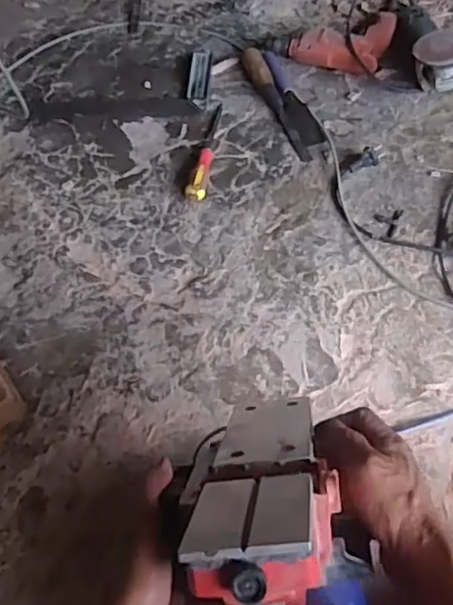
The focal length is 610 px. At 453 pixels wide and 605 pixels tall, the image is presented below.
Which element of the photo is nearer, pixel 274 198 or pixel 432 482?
pixel 432 482

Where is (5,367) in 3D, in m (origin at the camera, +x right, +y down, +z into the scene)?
(-0.300, 0.086, 0.869)

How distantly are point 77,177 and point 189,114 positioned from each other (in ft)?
0.755

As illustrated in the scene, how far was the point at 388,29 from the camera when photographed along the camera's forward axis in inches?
43.63

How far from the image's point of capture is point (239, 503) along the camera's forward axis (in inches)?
16.21

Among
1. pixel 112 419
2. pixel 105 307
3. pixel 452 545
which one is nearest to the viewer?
pixel 452 545

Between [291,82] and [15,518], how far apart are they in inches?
32.61

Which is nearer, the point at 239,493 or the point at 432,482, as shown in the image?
the point at 239,493

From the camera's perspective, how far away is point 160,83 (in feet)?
3.810

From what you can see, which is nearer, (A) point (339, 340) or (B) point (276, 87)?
(A) point (339, 340)

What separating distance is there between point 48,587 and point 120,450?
0.534 ft

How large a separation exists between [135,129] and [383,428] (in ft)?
2.560

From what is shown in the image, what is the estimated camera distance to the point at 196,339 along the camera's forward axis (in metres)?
0.865

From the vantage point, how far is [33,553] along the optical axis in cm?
75.5

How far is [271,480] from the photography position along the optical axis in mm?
431

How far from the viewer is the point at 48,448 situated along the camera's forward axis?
0.806 meters

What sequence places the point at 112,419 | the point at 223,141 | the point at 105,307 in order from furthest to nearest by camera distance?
1. the point at 223,141
2. the point at 105,307
3. the point at 112,419

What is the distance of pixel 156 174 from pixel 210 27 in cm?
40.8

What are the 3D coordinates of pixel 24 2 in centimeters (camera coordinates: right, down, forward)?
(-45.3, -67.3, 135.5)

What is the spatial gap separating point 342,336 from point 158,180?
0.421m

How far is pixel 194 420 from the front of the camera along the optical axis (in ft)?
2.643

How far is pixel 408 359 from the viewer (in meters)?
0.819

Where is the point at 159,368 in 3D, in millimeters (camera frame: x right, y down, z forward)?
(-89, 88, 847)
